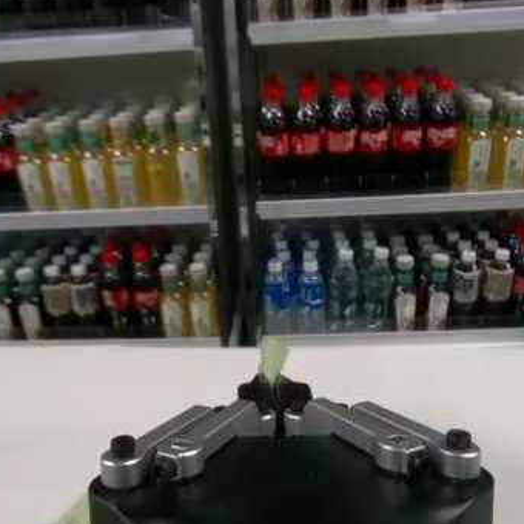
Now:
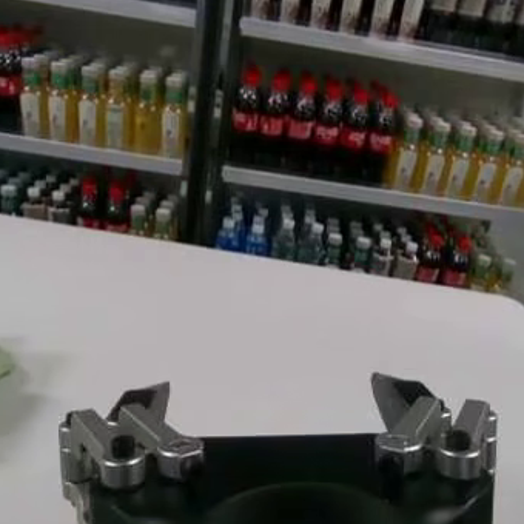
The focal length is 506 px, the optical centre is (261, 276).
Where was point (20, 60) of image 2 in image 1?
[12, 129]
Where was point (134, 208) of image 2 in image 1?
[164, 269]
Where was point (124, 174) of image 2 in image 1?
[149, 231]
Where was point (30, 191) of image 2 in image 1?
[47, 271]
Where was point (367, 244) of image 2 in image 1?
[445, 261]
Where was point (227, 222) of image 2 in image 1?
[273, 265]
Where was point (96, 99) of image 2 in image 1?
[100, 155]
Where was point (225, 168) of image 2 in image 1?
[260, 204]
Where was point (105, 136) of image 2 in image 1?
[117, 194]
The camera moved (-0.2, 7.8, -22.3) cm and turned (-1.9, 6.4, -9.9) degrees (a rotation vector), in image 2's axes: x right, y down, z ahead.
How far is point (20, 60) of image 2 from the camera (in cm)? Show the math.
In image 1: (12, 129)
Lens distortion: small
Without the rotation = (12, 129) rotated by (1.9, -6.4, 9.9) degrees = (-32, 52)
Shift in x = -32 − 20 = -52 px
Pixels from centre = -32 − 261 = -293 px
Depth = (focal length × move right − pixels from centre × move ahead) / shift = (506 × (-0.2) − (-293) × (-22.3)) / (-52) = (-101.2 − 6533.9) / (-52) = -6635.1 / (-52) = 127.6 cm
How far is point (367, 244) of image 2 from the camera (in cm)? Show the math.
In image 1: (445, 261)
Lens distortion: small
Without the rotation = (445, 261) rotated by (1.9, -6.4, 9.9) degrees = (385, 271)
Shift in y = 271 − 244 = 27 px
Pixels from centre = 271 − 276 = -5 px
Depth = (focal length × move down − pixels from centre × move ahead) / shift = (506 × 7.8 − (-5) × (-22.3)) / 27 = (3946.8 − 111.5) / 27 = 3835.3 / 27 = 142.0 cm
